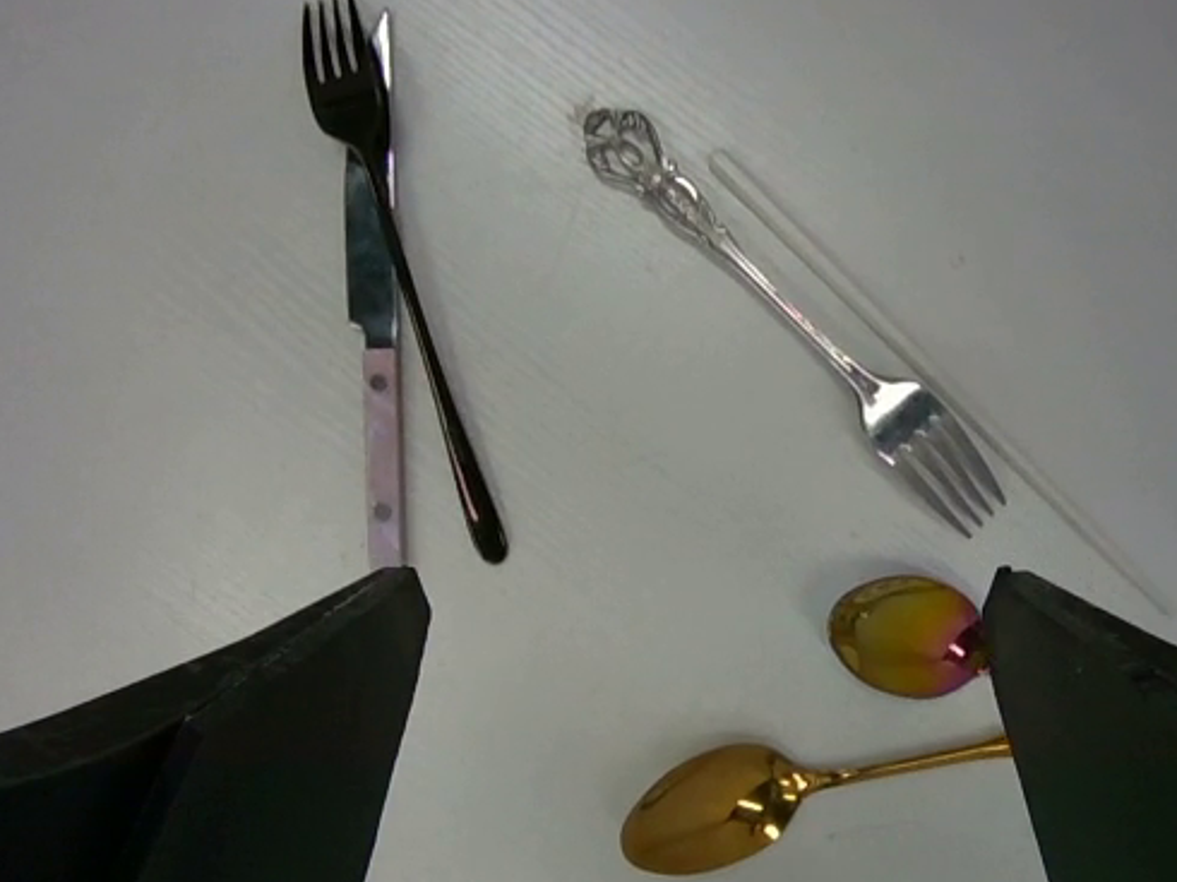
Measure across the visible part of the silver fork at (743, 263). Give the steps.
True size ≈ 20.0 cm
Endpoints: (592, 111), (991, 511)
Apparent size = sqrt((991 - 592)^2 + (511 - 111)^2) = 565 px
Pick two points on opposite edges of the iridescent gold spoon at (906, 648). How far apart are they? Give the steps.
True size ≈ 4.3 cm
Endpoints: (898, 578), (912, 698)
Apparent size = sqrt((912 - 898)^2 + (698 - 578)^2) = 121 px
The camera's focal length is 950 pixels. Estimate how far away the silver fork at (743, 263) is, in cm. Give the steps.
Depth = focal length * true size / apparent size = 950 * 20.0 / 565 = 33.6 cm
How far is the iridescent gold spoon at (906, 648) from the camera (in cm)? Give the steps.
Depth = focal length * true size / apparent size = 950 * 4.3 / 121 = 33.8 cm
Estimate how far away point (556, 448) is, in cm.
33.9
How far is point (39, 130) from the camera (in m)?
0.338
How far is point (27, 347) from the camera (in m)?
0.341
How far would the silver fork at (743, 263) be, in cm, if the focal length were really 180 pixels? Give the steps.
Depth = focal length * true size / apparent size = 180 * 20.0 / 565 = 6.4 cm
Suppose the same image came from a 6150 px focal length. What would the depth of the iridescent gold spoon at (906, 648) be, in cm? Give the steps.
Depth = focal length * true size / apparent size = 6150 * 4.3 / 121 = 218.6 cm
